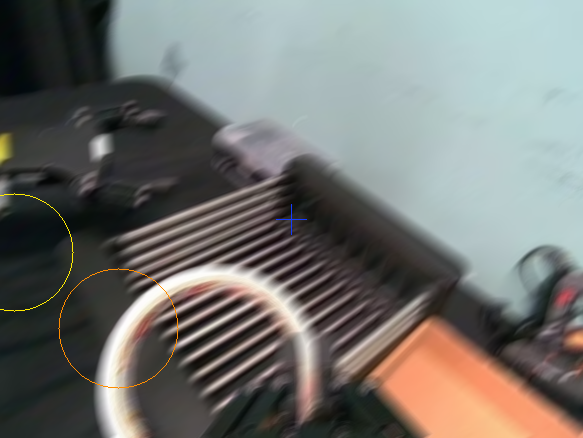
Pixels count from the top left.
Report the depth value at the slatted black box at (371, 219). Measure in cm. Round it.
38 centimetres from the camera.
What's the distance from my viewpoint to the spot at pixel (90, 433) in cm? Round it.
I'd estimate 28 centimetres.
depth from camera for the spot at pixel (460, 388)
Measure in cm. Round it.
The depth is 34 centimetres.
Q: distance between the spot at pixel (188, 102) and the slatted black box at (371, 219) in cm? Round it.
I'd say 50 centimetres.
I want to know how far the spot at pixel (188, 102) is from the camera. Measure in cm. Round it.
I'd estimate 74 centimetres.
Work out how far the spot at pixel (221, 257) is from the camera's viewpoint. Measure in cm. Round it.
Maybe 42 centimetres.
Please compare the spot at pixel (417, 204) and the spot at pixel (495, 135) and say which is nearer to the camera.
I'd say the spot at pixel (495, 135).
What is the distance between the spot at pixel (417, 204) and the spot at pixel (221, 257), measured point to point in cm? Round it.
Around 23 centimetres, point to point.
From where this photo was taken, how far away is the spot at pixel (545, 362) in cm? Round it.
That's 34 centimetres.
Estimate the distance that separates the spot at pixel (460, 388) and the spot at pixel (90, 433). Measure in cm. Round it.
About 30 centimetres apart.
